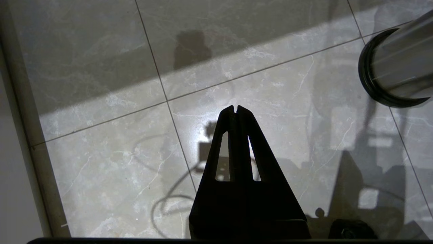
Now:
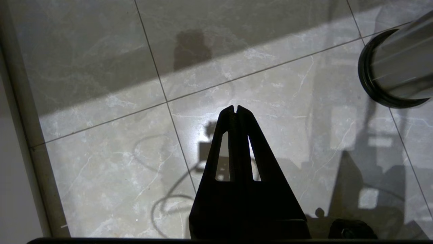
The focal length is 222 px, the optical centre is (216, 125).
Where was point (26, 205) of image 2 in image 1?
[26, 204]
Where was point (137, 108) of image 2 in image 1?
[137, 108]
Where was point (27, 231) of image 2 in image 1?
[27, 230]
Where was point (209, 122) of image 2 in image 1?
[210, 121]
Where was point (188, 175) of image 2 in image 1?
[189, 174]
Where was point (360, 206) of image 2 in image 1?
[360, 205]
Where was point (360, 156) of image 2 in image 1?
[360, 156]
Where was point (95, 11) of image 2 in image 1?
[95, 10]
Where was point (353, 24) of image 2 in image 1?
[353, 23]
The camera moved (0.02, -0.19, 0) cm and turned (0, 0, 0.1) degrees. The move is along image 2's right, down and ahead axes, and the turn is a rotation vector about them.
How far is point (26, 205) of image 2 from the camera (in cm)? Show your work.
In image 1: (26, 204)
Lens distortion: small
With the camera's turn undone = (26, 204) rotated by (0, 0, -0.1) degrees = (26, 204)
Disparity in y = 204 - 205 = -1 px, too small to triangulate
Estimated depth ≈ 51.6 cm
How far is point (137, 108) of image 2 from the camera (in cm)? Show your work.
In image 1: (137, 108)
Lens distortion: small
With the camera's turn undone = (137, 108) rotated by (0, 0, -0.1) degrees = (137, 108)
Disparity in x = 137 - 137 = 0 px, too small to triangulate
Estimated depth ≈ 64.8 cm
